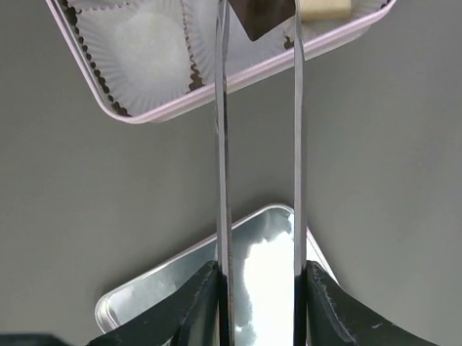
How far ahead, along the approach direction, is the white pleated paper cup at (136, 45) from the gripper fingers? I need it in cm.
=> Approx. 17.1 centimetres
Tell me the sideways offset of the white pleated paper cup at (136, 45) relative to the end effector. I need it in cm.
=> 8.6 centimetres left
